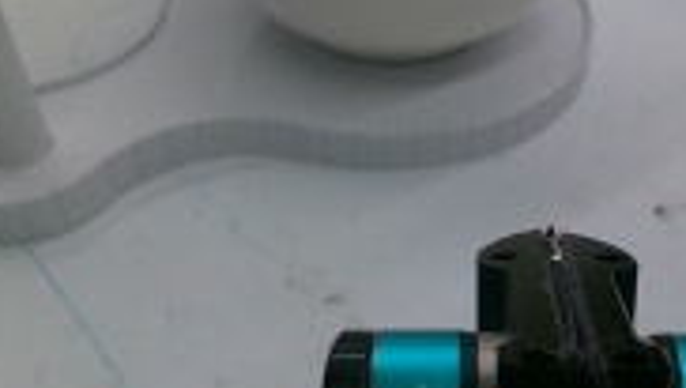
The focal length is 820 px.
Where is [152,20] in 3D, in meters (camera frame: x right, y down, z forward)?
(-0.071, -0.066, 0.335)

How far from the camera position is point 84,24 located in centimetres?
33.9

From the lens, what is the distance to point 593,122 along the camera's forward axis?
0.302m

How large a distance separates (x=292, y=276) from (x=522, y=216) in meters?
0.078

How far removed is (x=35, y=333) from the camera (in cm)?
24.0

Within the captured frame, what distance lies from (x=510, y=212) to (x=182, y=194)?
0.353ft

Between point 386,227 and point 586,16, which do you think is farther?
point 586,16

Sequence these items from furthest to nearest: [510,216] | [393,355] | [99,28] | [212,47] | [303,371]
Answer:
[99,28]
[212,47]
[510,216]
[303,371]
[393,355]

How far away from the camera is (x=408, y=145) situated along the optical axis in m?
0.281

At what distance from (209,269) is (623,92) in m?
0.173

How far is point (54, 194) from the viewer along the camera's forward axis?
261 mm

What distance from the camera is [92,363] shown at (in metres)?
0.232

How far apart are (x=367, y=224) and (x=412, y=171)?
3.0 cm

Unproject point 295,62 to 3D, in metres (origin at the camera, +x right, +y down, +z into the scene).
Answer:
(-0.015, -0.047, 0.307)

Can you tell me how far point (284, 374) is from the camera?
0.226m

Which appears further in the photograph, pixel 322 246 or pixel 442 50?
pixel 442 50

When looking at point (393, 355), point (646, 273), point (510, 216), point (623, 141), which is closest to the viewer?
point (393, 355)

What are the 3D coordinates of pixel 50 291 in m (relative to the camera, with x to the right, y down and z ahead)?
(-0.083, 0.029, 0.251)

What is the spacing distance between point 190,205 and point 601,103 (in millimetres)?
157

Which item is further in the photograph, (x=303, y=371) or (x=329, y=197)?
(x=329, y=197)

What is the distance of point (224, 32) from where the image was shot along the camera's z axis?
1.057 feet

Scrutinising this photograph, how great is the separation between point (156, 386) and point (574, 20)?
0.700 ft

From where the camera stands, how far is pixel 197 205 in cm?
27.5
